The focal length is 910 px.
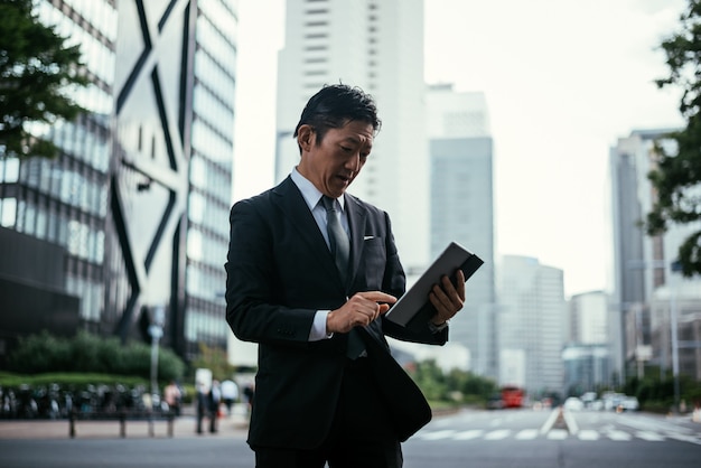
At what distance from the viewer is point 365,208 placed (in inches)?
105

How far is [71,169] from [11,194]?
6953mm

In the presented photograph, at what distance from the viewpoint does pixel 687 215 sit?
21.9 metres

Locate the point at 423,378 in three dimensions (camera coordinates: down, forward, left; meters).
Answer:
(11.01, 69.06, -5.57)

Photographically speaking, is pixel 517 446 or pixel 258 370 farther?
pixel 517 446

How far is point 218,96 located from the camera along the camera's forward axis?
257ft

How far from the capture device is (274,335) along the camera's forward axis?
234 centimetres

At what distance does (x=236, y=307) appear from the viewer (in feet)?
7.91

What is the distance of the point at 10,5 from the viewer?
15445mm

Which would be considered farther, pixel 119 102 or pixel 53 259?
pixel 119 102

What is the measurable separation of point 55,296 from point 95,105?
1419 cm

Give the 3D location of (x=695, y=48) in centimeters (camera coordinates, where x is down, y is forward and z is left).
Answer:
(-392, 1925, -731)

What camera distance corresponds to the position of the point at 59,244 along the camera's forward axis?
4662 cm

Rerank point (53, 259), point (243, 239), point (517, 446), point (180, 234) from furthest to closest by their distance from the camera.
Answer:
point (180, 234) > point (53, 259) > point (517, 446) > point (243, 239)

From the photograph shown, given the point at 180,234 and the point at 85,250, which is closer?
the point at 85,250

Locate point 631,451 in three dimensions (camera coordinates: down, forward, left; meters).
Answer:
(3.72, 15.54, -4.79)

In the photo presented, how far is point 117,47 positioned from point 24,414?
32347mm

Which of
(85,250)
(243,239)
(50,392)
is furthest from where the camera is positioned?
(85,250)

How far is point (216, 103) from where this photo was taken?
77750 mm

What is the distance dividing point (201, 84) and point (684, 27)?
5790 cm

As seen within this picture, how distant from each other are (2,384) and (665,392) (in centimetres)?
4688

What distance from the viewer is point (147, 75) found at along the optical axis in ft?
198

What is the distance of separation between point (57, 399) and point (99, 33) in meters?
28.8
